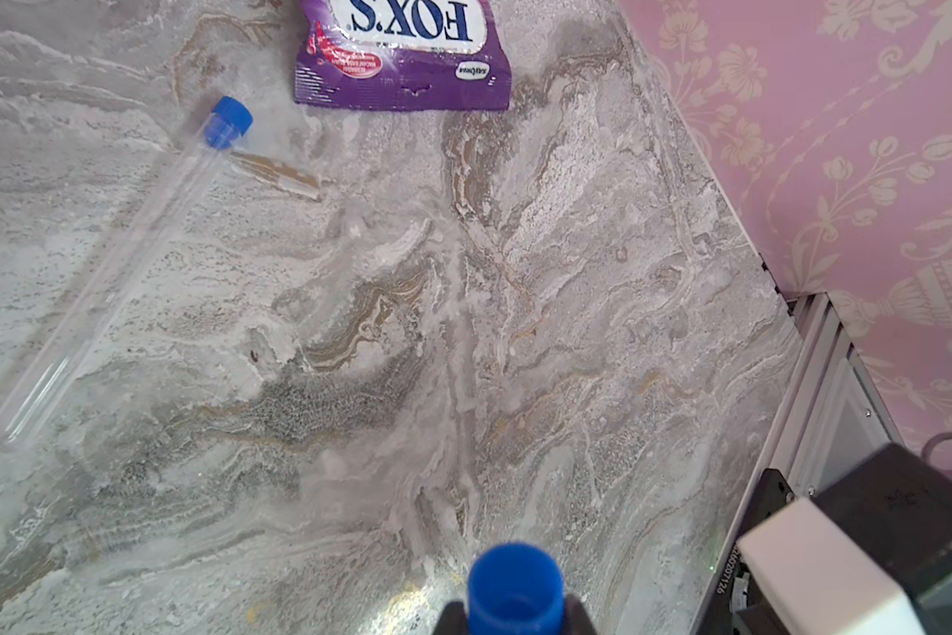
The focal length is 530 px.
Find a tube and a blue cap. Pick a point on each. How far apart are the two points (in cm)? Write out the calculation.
Tube: at (184, 182), depth ≈ 23.7 cm
Blue cap: at (512, 576), depth ≈ 8.6 cm
Difference across the image ≈ 17.8 cm
Depth difference = 23.7 − 8.6 = 15.1 cm
Total distance = √(difference across the image² + depth difference²) = √(17.8² + 15.1²) = 23.3 cm
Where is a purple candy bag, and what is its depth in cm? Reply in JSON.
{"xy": [403, 42], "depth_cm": 28.4}
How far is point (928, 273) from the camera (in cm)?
51.1
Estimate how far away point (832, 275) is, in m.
0.567
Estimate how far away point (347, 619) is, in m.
0.257
